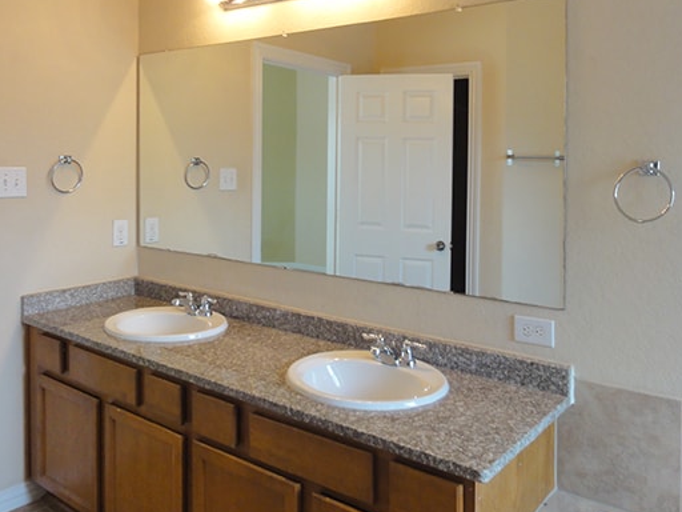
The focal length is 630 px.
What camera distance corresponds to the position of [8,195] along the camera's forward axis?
2.48m

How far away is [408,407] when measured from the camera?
1547 millimetres

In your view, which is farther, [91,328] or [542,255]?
[91,328]

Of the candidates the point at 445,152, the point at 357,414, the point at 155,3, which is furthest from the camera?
the point at 155,3

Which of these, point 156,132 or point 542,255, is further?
point 156,132

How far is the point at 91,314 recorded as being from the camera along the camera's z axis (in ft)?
8.42

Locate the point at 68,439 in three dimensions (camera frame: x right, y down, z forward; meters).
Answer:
(-1.03, 0.69, 2.39)

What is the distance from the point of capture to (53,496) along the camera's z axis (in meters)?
2.65

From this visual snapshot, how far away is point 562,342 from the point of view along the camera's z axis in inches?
67.2

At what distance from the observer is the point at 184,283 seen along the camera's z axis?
9.05 ft

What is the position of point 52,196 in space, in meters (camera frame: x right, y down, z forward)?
(-1.18, -0.24, 2.61)

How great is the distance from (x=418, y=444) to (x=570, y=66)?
106 cm

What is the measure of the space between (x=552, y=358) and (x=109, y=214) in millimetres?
2012

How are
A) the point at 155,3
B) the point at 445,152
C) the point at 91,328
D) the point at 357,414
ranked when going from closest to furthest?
1. the point at 357,414
2. the point at 445,152
3. the point at 91,328
4. the point at 155,3

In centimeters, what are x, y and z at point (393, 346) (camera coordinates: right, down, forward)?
(17, 29, 200)

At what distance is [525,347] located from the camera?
177cm

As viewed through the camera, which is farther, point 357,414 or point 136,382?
point 136,382

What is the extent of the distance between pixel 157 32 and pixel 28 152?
2.50 ft

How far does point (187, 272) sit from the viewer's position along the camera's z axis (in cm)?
274

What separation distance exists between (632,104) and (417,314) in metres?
0.86

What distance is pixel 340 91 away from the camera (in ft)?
7.23

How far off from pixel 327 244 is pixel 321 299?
20 cm

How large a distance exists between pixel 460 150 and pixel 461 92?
0.17 metres
